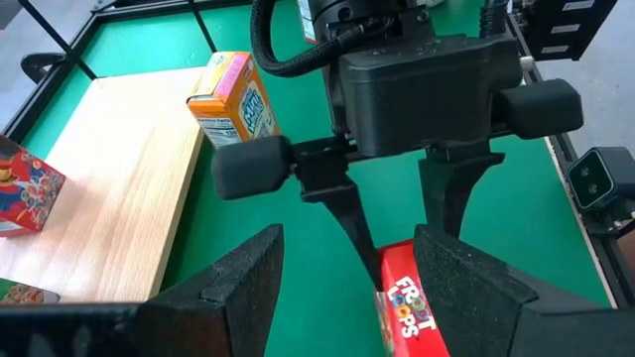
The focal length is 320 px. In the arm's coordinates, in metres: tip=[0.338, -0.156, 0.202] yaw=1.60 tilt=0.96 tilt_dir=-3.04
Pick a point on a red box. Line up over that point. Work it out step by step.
Red box: at (32, 181)
Going straight down, the gripper lands at: (358, 337)
Gap right in the image ≈ -0.324 m
Gap up in the image ≈ 0.142 m
Image right, in the arm's axes = (cos(yaw), sin(yaw)) = (cos(1.60), sin(1.60)) = (-0.029, 1.000)
Image up, in the arm's axes = (-sin(yaw), cos(yaw)) = (-1.000, -0.029)
Move = gap right × image right + gap up × image up = -0.324 × (-0.029, 1.000) + 0.142 × (-1.000, -0.029) = (-0.133, -0.328) m
New position = tip + move = (0.338, -0.156) + (-0.133, -0.328) = (0.205, -0.484) m
Distance to move = √((-0.133)² + (-0.328)²) = 0.354 m
Lined up already (within 0.02 m)? 0.354 ≥ 0.02, so no
